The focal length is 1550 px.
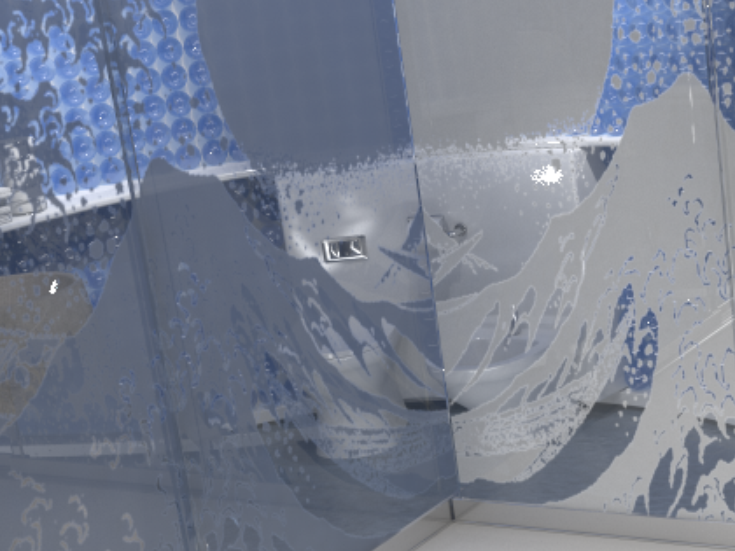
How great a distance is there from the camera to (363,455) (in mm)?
4055

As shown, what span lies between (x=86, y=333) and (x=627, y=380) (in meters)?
1.44

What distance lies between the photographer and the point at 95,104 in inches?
131

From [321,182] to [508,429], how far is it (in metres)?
0.88

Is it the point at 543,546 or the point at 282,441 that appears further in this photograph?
the point at 543,546

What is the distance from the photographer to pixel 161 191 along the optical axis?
3445 mm

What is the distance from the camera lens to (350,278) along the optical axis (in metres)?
4.02

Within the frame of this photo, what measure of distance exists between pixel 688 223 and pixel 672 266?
4.8 inches

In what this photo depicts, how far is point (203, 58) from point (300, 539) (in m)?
1.19

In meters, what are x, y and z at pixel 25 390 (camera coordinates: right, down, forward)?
(-0.68, 0.23, 3.15)

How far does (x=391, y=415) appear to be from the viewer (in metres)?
4.16

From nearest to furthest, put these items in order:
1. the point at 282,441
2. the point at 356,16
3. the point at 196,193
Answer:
the point at 196,193 → the point at 282,441 → the point at 356,16

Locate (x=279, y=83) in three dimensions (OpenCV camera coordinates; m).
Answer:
(-0.21, -0.46, 3.78)

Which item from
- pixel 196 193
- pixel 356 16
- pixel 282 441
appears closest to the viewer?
pixel 196 193

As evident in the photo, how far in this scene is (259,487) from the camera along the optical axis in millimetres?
3711

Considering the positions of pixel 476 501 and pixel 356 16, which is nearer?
pixel 356 16

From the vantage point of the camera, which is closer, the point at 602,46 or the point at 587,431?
the point at 602,46

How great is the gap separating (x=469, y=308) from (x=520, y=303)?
0.16 meters

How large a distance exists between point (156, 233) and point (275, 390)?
0.55 meters

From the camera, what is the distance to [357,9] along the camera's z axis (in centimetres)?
405

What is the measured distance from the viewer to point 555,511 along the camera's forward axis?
165 inches

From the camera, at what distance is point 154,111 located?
3430 mm

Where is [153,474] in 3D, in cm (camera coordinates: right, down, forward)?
(-47, 44, 345)
